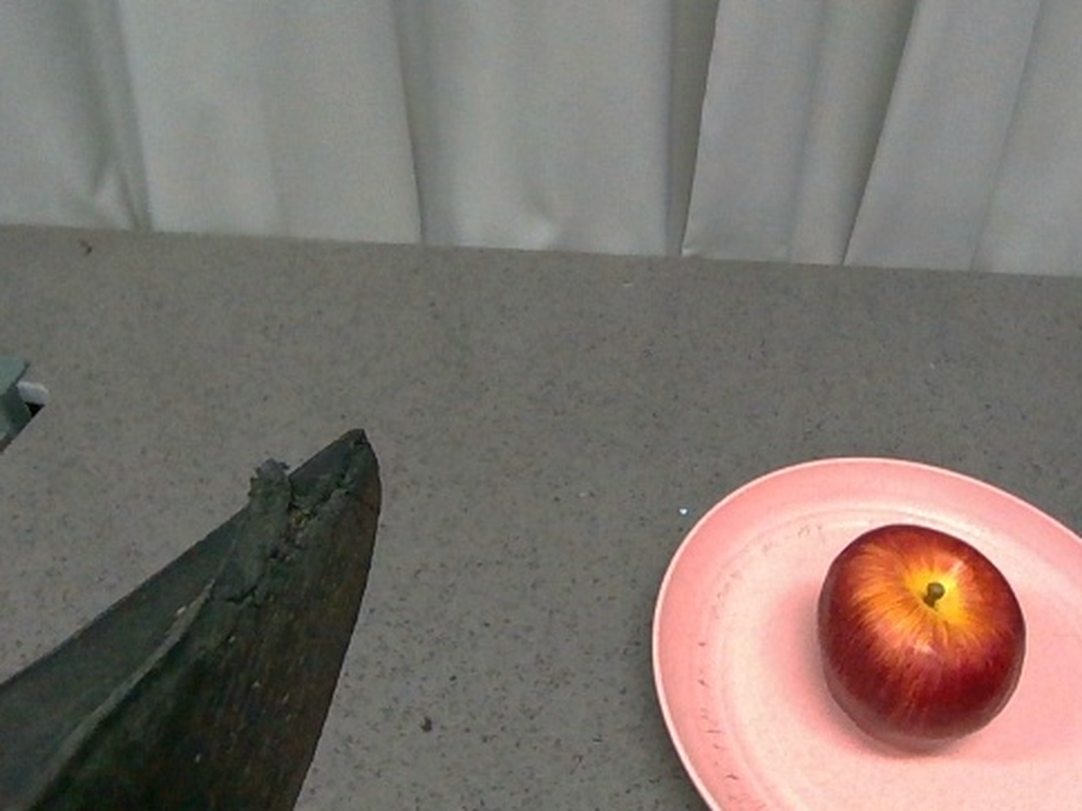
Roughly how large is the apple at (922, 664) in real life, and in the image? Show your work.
Real size ~ 8.3 cm
Edge pixels: (922, 528), (922, 749)
Size in pixels = 749 - 528 = 221 px
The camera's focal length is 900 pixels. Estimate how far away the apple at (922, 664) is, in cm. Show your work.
Depth = focal length * real size / size in pixels = 900 * 8.3 / 221 = 33.8 cm
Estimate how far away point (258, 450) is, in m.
0.498
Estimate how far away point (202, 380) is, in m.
0.545
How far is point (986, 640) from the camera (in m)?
0.334
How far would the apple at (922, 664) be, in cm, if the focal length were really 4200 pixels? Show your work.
Depth = focal length * real size / size in pixels = 4200 * 8.3 / 221 = 157.7 cm
